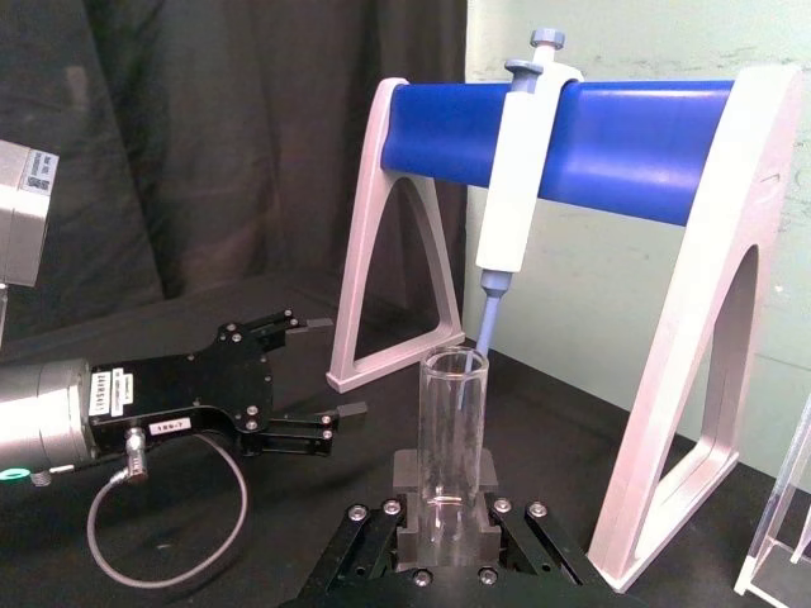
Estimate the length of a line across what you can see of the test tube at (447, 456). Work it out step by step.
Actual size: about 1.7 cm
Edges: (418, 455), (479, 458)
Size in pixels = sqrt((479 - 418)^2 + (458 - 455)^2) = 61 px
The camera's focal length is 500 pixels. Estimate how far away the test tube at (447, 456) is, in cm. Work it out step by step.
Distance = focal length * actual size / size in pixels = 500 * 1.7 / 61 = 13.9 cm
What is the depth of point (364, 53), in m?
0.71
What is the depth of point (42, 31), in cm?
51.4
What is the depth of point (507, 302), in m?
0.92
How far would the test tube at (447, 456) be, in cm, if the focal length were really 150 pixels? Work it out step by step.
Distance = focal length * actual size / size in pixels = 150 * 1.7 / 61 = 4.2 cm
